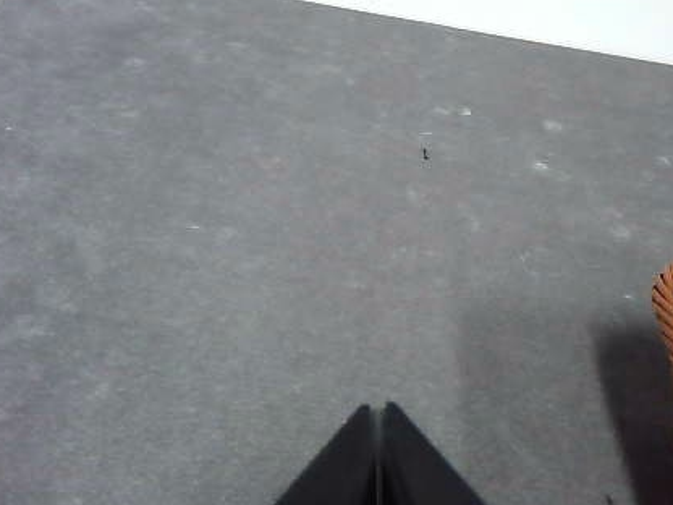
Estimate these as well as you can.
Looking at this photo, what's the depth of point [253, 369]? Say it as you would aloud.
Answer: Twelve inches
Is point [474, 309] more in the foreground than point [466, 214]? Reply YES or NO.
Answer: YES
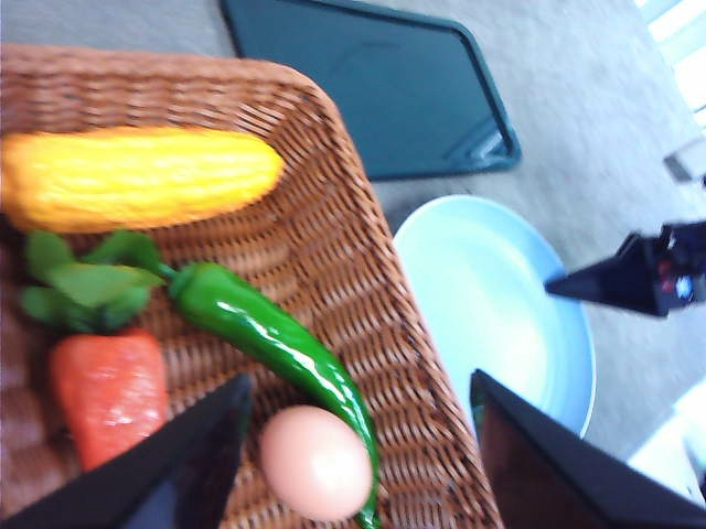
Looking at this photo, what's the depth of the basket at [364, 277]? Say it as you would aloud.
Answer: Eleven inches
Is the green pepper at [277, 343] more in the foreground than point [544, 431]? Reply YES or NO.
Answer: NO
